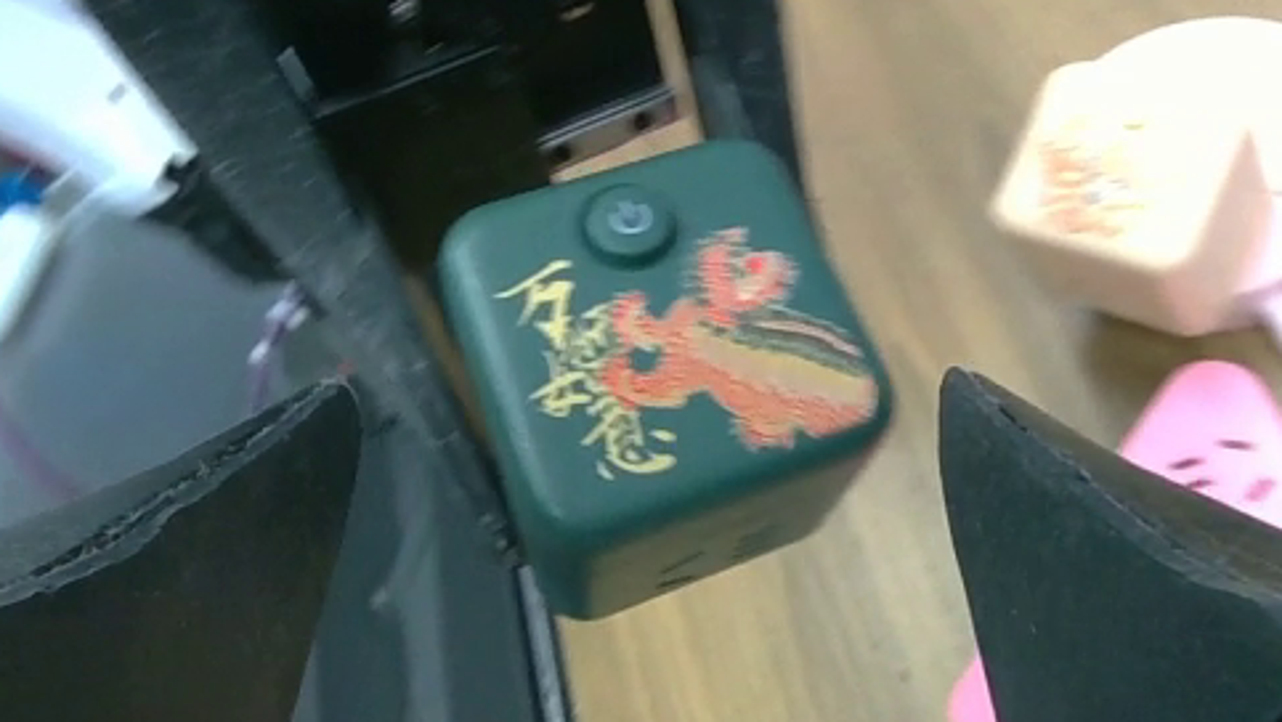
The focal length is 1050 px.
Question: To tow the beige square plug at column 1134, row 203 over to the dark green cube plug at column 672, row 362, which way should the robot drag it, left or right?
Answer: left

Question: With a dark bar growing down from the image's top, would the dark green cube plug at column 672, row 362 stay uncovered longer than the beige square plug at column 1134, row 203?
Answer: yes

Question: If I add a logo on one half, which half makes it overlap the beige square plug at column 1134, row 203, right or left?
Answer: right

